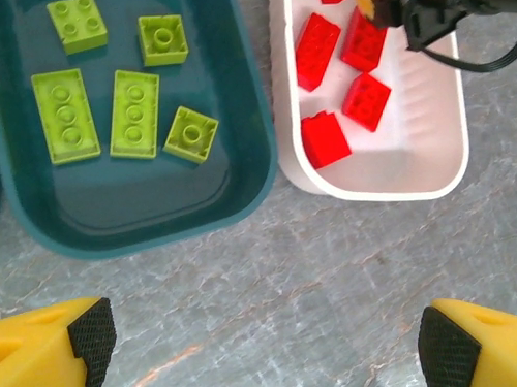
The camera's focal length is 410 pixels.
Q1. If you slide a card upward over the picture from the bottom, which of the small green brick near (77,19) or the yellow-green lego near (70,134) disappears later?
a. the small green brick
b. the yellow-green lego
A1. a. the small green brick

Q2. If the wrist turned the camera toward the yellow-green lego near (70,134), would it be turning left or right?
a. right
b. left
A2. b. left

